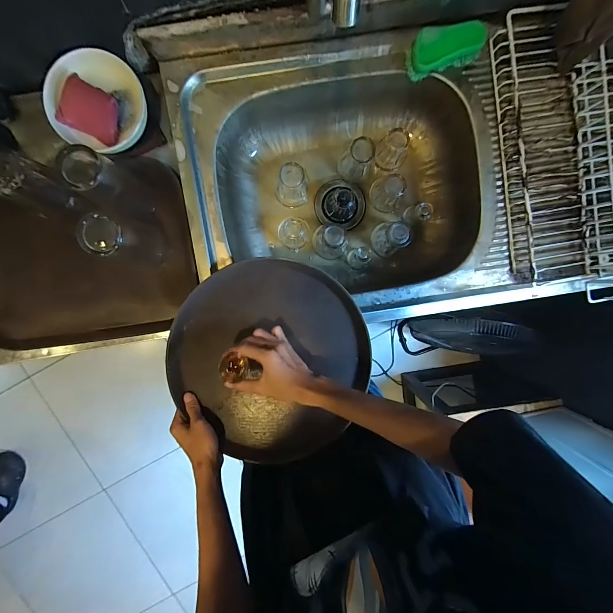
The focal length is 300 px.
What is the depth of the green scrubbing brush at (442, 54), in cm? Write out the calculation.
Edge pixels: (406, 59), (488, 33)
Physical span parallel to the image plane ≈ 13.8 cm
Span in pixels = √((488 - 406)² + (59 - 33)²) = 86 px
Depth = focal length · physical span / span in pixels = 300 · 13.8 / 86 = 48.1 cm
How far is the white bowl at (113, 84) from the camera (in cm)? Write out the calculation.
Edge pixels: (96, 48), (96, 151)
Physical span parallel to the image plane ≈ 16.8 cm
Span in pixels = 151 - 48 = 103 px
Depth = focal length · physical span / span in pixels = 300 · 16.8 / 103 = 48.9 cm
